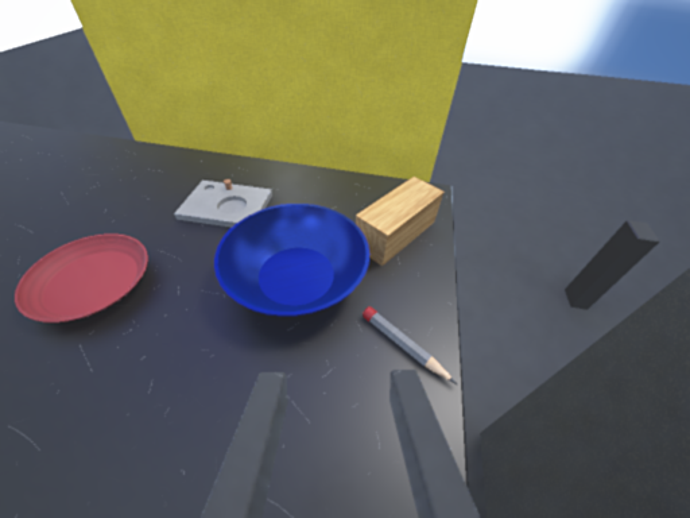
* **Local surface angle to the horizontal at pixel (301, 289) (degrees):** 0
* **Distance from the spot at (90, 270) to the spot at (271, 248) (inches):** 7
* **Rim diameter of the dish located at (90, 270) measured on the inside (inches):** 4
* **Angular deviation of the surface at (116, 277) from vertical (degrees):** 90
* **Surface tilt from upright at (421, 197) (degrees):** 89
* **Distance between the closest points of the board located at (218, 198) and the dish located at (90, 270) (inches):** 2
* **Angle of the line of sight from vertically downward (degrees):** 43
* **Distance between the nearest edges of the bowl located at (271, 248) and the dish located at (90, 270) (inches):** 3
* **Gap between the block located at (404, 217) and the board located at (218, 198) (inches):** 4
